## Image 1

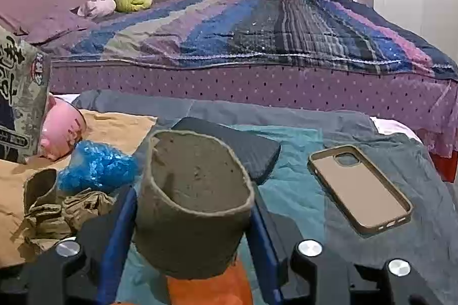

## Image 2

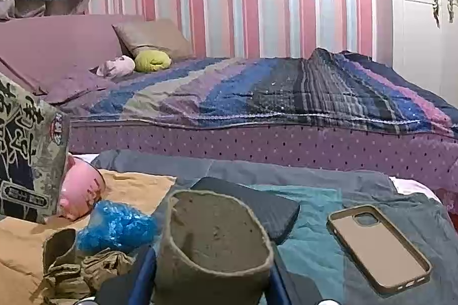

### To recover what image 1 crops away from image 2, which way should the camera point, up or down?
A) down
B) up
B

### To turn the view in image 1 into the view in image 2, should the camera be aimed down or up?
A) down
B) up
B

